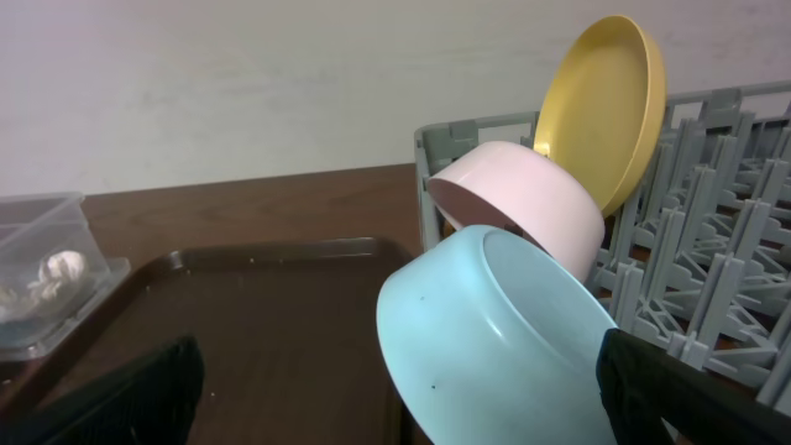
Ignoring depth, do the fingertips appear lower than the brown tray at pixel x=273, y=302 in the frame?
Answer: yes
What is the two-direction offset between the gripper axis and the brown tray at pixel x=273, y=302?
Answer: left: 0.112 meters, down: 0.154 meters
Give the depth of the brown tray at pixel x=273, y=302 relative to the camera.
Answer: 0.375 meters
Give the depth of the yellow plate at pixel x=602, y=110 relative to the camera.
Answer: 0.347 meters
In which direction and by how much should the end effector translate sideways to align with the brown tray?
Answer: left: 0.112 meters
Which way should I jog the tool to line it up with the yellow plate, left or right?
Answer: right
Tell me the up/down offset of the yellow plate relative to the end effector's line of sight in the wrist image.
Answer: up: 0.014 meters
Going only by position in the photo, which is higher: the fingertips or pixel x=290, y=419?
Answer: the fingertips
